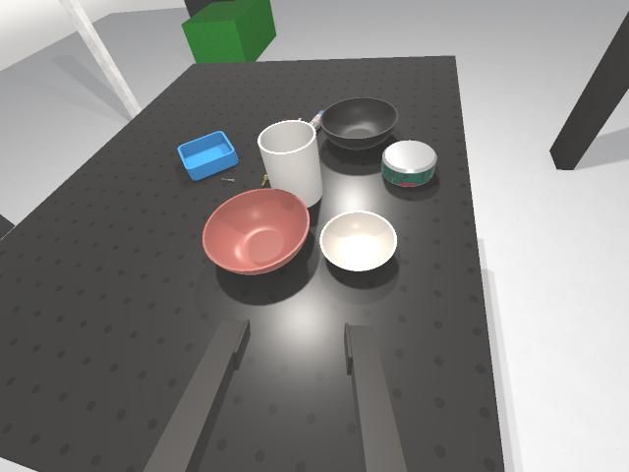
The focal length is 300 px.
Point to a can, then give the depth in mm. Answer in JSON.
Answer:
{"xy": [408, 163], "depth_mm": 472}

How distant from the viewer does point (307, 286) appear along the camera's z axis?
1.294 feet

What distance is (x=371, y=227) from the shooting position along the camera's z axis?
430 mm

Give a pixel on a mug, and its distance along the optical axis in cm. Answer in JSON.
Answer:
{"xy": [295, 164], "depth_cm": 41.8}

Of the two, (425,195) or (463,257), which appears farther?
(425,195)

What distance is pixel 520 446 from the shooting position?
84.6 centimetres

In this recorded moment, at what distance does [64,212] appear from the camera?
55.1cm

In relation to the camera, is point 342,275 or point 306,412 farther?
point 342,275

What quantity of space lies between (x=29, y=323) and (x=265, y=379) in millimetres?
344

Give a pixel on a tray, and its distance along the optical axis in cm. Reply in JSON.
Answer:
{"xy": [206, 152], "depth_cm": 61.5}

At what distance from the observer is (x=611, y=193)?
1372mm

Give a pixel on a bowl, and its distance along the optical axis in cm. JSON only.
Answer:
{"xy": [257, 231], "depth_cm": 46.0}

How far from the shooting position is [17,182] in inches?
79.07

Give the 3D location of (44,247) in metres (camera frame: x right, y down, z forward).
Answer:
(-0.446, 0.019, 0.499)

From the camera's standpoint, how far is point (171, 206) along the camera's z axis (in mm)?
528

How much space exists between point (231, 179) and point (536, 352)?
3.605ft

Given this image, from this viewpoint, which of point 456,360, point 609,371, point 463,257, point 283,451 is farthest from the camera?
point 609,371

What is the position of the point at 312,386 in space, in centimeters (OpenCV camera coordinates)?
(-0.3, 15.9, 31.8)

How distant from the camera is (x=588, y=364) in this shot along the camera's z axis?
0.954 meters

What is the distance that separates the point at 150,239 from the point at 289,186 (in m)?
0.240

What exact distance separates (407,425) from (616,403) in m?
1.040
